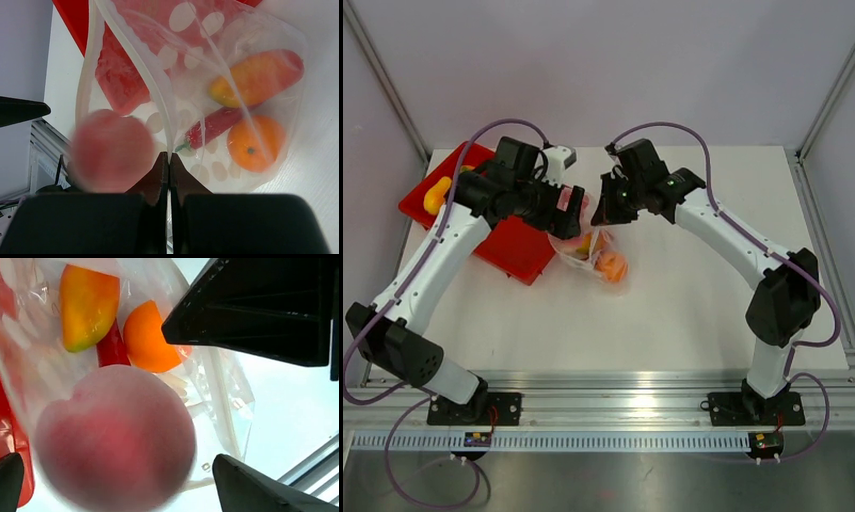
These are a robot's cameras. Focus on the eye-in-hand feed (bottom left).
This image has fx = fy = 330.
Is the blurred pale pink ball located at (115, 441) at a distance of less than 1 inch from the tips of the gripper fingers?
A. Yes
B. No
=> A.
